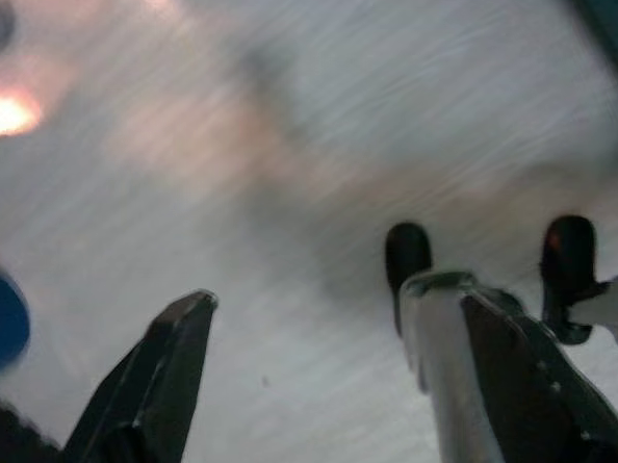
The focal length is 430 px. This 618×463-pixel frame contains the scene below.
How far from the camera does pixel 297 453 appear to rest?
29.18 inches

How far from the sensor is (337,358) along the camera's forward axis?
725 mm

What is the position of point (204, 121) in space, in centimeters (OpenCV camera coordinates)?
(-18.2, -19.2, 74.2)

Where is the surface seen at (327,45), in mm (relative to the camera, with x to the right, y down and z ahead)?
(29, -299, 683)

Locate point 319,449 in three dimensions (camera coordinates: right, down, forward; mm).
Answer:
(19, 385, 740)

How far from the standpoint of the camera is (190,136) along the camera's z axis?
0.751 metres

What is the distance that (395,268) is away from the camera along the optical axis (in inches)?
25.93

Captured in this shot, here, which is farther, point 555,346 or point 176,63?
point 176,63

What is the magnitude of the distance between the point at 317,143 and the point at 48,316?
0.637 m

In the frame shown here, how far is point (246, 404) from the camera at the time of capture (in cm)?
74.6

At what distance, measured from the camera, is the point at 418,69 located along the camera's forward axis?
26.45 inches

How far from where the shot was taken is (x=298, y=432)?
0.739 metres

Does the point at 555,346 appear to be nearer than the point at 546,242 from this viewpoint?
Yes

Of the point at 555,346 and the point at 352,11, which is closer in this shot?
the point at 555,346

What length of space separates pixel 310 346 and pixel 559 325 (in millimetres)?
387

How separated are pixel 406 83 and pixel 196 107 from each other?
1.179 ft

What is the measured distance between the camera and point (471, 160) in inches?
26.79

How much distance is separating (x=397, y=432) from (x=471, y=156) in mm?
482

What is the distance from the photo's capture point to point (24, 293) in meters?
0.850

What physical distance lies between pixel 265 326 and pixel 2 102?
686mm

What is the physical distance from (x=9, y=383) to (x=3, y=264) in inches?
9.43
